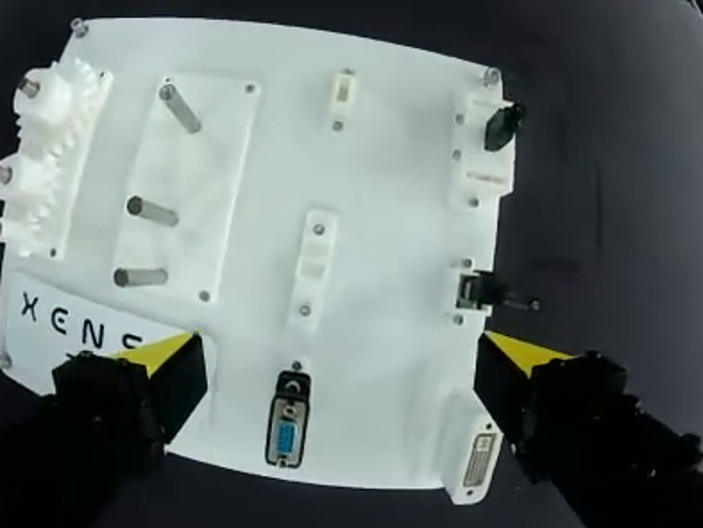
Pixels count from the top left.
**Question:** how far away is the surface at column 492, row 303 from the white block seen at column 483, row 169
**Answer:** 69 millimetres

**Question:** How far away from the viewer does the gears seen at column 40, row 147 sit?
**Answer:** 153 millimetres

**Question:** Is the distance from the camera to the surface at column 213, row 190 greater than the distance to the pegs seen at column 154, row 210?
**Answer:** yes

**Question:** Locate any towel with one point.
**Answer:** not found

